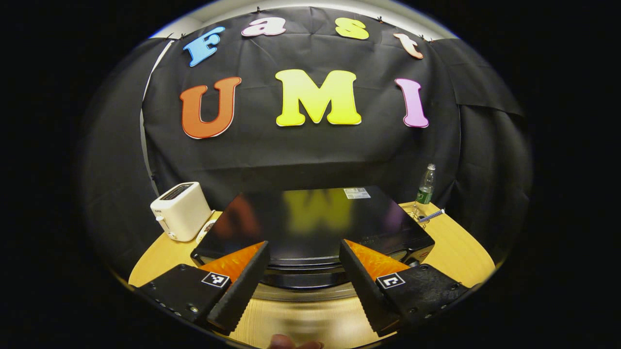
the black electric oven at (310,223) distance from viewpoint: 205 millimetres
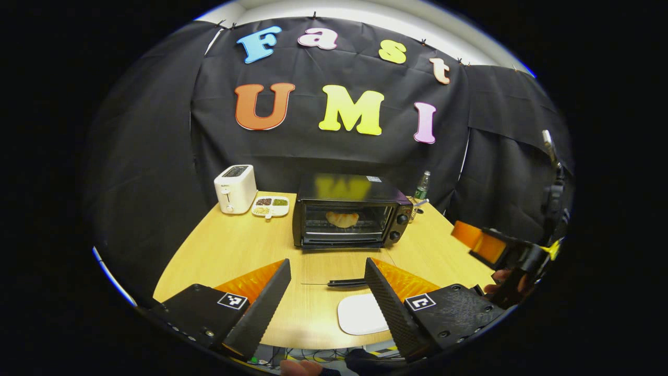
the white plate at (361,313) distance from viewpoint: 257 millimetres
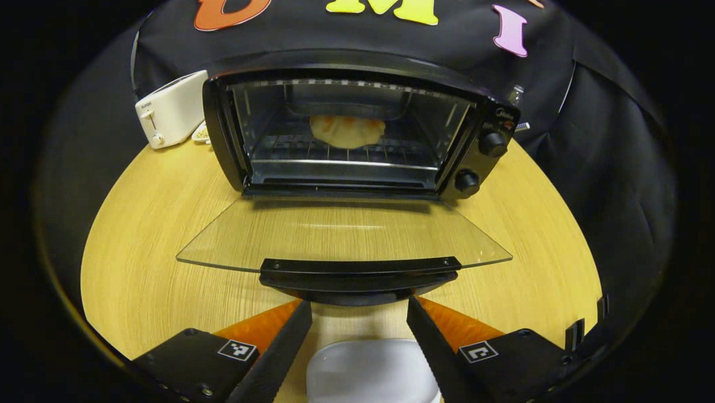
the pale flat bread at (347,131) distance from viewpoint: 241 millimetres
